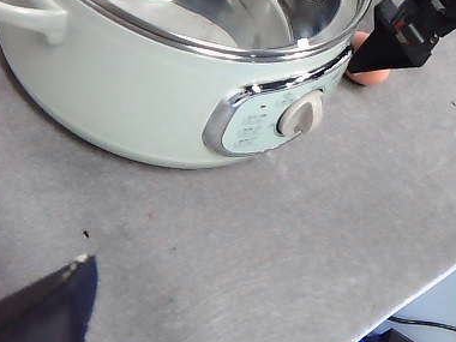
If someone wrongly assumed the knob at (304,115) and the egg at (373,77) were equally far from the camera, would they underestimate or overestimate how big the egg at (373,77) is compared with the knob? underestimate
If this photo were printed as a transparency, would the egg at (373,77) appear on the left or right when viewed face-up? right
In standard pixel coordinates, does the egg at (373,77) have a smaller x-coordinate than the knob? no
